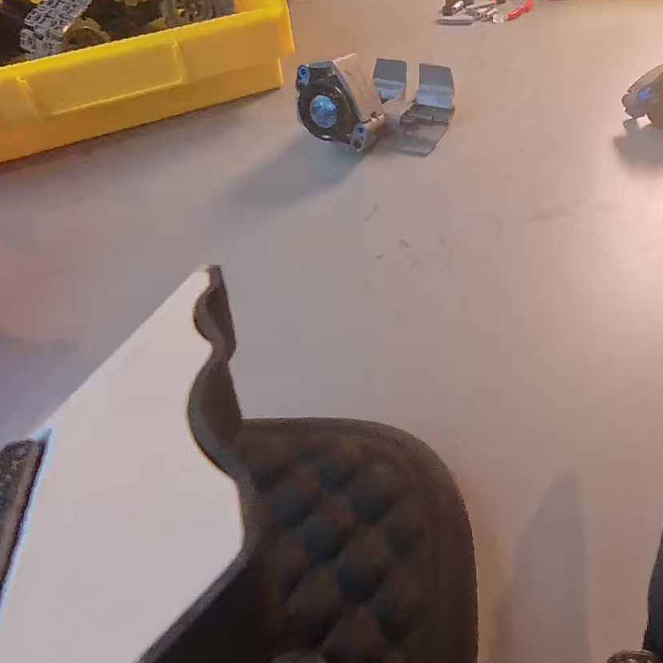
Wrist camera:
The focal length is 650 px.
Measure the spot at pixel (x=285, y=269) to the spot at pixel (x=590, y=418), straight line. Give it in centimetres. 15.3 centimeters
How much is the distance from the spot at pixel (x=558, y=245) to the spot at pixel (x=112, y=328)? Give it in centimetres. 19.6 centimeters
Need depth of the spot at pixel (x=551, y=82) from the camera. Give it in centimetres. 38.4 centimeters
camera-to-spot at pixel (x=558, y=245) minus camera-to-spot at pixel (x=265, y=644)? Give it in centimetres. 20.4 centimeters
Is it the case that the spot at pixel (x=372, y=159) lies farther from the camera than the spot at pixel (x=112, y=328)? (Y/N) Y
I need to know: is the spot at pixel (x=590, y=418) nearer the camera than the spot at pixel (x=285, y=269) is? (Y/N) Y
Distance from the spot at pixel (x=265, y=644) to the spot at pixel (x=372, y=159)? Give it in centimetres. 30.8 centimeters
